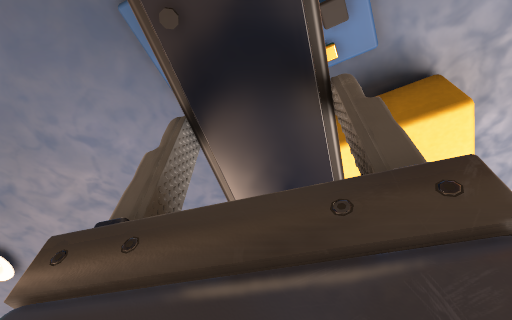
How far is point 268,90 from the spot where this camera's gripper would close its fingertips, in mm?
19

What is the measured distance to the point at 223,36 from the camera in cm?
12.2

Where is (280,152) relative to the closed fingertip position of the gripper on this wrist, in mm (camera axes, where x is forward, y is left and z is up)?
(5, -11, -21)

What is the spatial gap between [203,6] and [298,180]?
4.03 inches

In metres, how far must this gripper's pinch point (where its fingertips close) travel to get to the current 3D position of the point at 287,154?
0.027

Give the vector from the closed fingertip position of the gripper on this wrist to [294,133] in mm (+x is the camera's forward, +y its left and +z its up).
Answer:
(-3, -18, -11)

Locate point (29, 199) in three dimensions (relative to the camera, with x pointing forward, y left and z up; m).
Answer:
(0.387, 0.300, -0.052)

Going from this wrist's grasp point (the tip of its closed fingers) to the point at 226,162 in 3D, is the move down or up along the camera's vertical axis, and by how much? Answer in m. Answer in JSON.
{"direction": "down", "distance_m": 0.026}

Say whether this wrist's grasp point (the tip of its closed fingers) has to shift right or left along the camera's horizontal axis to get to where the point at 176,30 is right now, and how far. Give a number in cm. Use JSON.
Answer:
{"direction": "left", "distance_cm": 3.5}

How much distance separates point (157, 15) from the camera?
0.118 m

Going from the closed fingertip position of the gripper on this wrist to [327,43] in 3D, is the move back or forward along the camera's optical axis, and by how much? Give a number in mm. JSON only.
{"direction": "forward", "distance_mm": 96}

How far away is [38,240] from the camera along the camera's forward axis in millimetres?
441

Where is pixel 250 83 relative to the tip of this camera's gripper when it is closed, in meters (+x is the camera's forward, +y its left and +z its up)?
(-0.019, 0.005, 0.011)

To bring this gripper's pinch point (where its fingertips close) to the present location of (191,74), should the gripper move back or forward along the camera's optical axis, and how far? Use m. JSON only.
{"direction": "back", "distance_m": 0.022}

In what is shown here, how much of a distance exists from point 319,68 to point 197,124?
6.6 centimetres

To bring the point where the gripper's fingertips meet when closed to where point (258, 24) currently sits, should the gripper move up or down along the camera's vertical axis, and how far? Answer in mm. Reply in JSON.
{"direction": "up", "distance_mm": 31}

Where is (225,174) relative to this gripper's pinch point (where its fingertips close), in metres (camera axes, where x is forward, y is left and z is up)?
(0.015, 0.020, -0.033)

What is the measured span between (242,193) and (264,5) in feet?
0.340

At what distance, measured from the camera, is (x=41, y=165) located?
35.0cm

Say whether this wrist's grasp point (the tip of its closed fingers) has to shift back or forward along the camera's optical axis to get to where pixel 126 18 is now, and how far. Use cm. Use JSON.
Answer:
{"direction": "forward", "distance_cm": 8.7}
